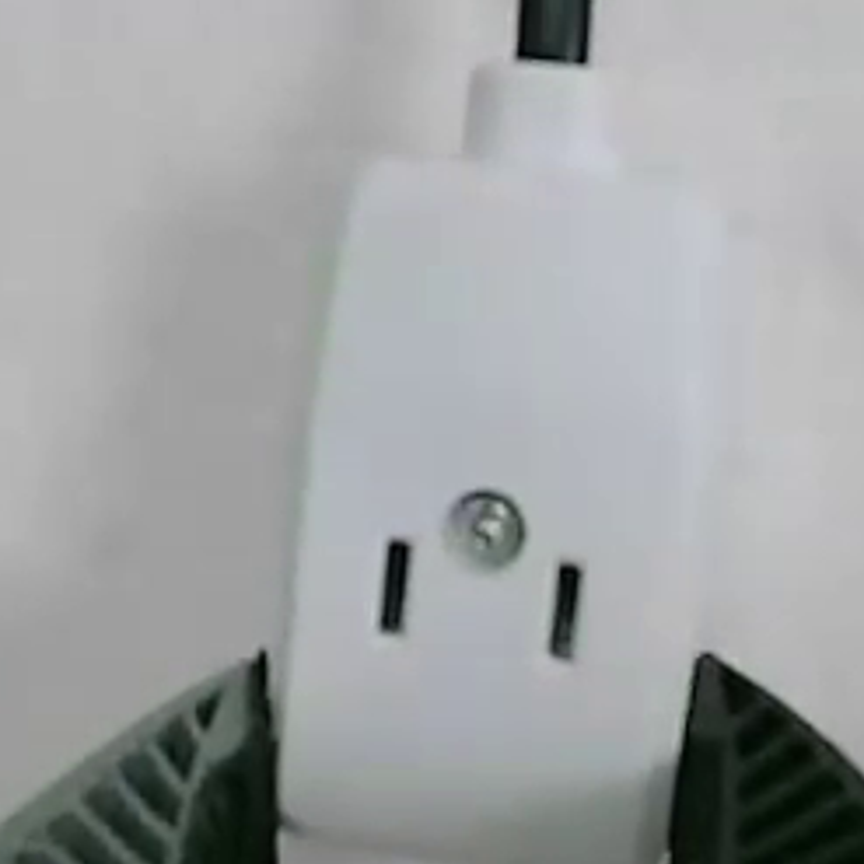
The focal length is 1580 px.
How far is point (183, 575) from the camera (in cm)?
16.1
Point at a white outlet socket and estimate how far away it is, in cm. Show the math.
Position in the image: (505, 438)
Edge pixels: (301, 450), (715, 489)
Apparent size = sqrt((715 - 301)**2 + (489 - 450)**2) = 416 px
Real size ~ 2.8 cm
Depth = focal length * real size / apparent size = 1580 * 2.8 / 416 = 10.6 cm
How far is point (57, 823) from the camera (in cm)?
10.2
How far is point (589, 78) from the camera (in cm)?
11.1
